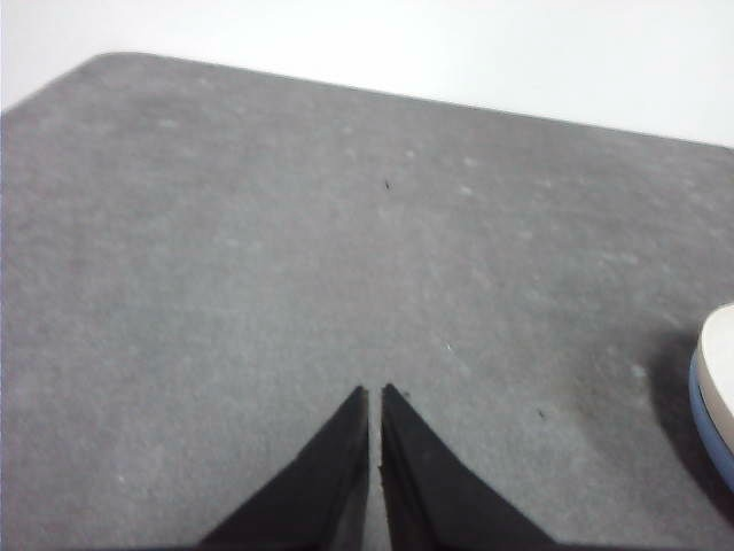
Prompt: Distance of the spot at x=678, y=397 from the lens? In centimetres, please. No need to be exact.
Response: The spot at x=678, y=397 sits about 31 centimetres away.

Prompt: How much is the distance from the spot at x=120, y=451 to the spot at x=385, y=74? In centimetres, please. No need to be exact.
Response: My estimate is 59 centimetres.

Prompt: Taking 60 centimetres as the threshold, is the spot at x=627, y=440 beyond it from the camera?
Response: no

Prompt: Seen from the camera, which is farther off, the spot at x=148, y=320 or the spot at x=385, y=74?
Response: The spot at x=385, y=74 is farther.

Prompt: Find which of the spot at x=267, y=214 and the spot at x=407, y=356 lies farther from the camera.
Response: The spot at x=267, y=214 sits farther back.

Prompt: distance from camera to the spot at x=120, y=451? In centimetres, please. No need to be exact.
Response: Estimated at 22 centimetres.

